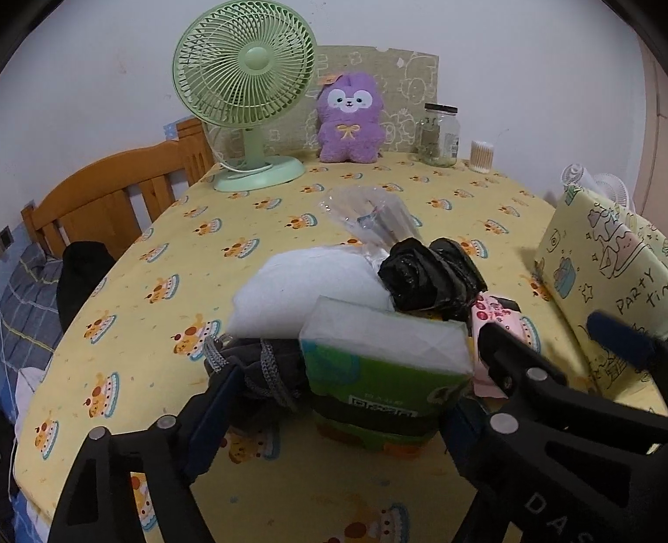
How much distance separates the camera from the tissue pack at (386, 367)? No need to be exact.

I'd estimate 7 centimetres.

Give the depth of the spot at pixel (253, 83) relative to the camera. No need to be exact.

The camera is 29 centimetres from the spot at pixel (253, 83).

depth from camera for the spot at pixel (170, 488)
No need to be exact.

Close to 4 centimetres.

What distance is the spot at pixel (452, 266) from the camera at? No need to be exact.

15 centimetres from the camera.

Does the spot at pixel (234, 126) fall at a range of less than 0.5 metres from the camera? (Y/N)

Y

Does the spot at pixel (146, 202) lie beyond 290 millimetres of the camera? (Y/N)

Y

